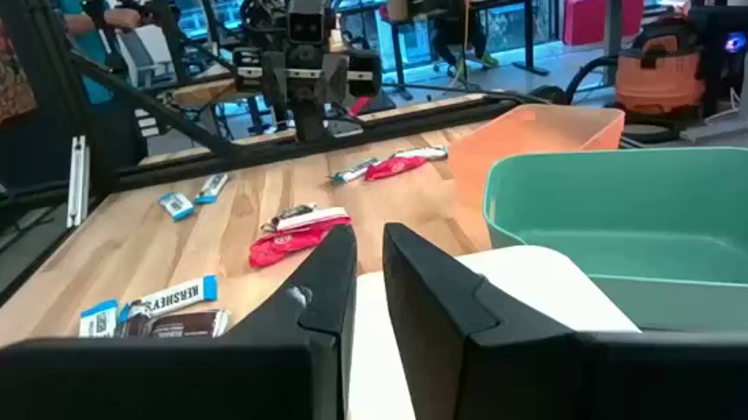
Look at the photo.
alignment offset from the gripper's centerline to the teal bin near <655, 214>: Right by 10.2 in / down by 4.3 in.
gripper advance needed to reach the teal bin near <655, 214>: 9.4 in.
